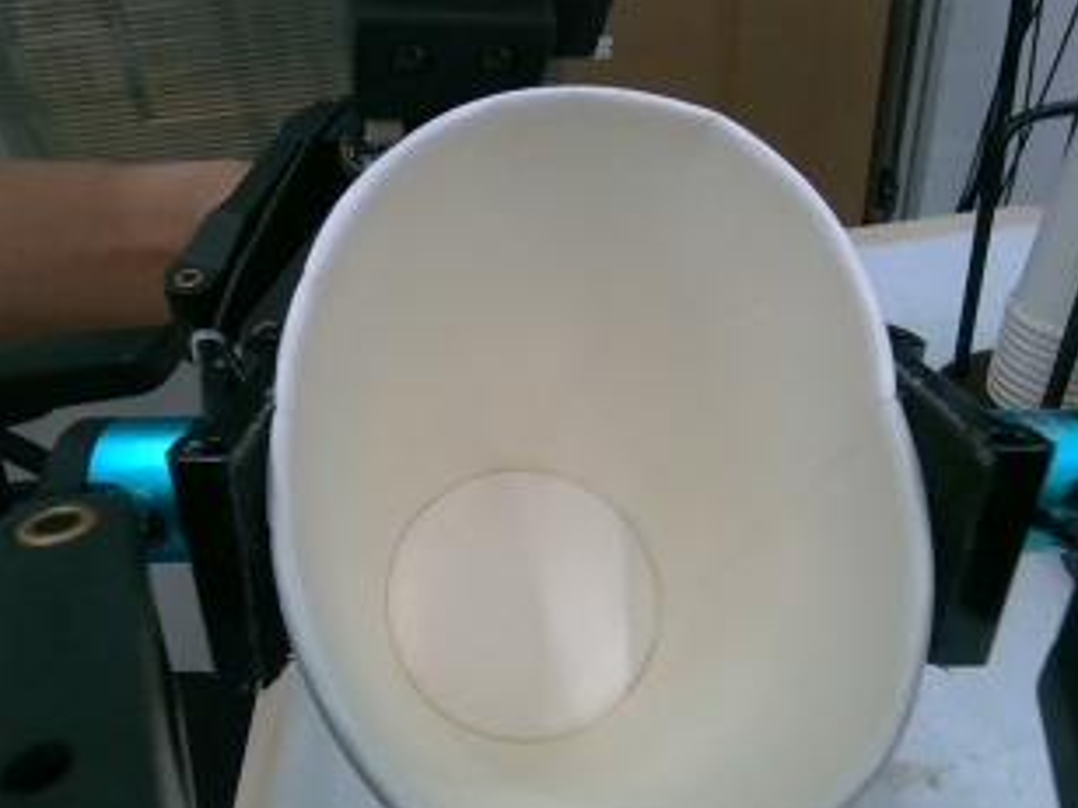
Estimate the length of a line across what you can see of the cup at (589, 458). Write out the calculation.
Real size ≈ 7.5 cm
Endpoints: (271, 458), (915, 458)
Size in pixels = 915 - 271 = 644 px
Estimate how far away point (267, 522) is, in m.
0.084
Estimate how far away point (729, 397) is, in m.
0.127
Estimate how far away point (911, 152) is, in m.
1.883
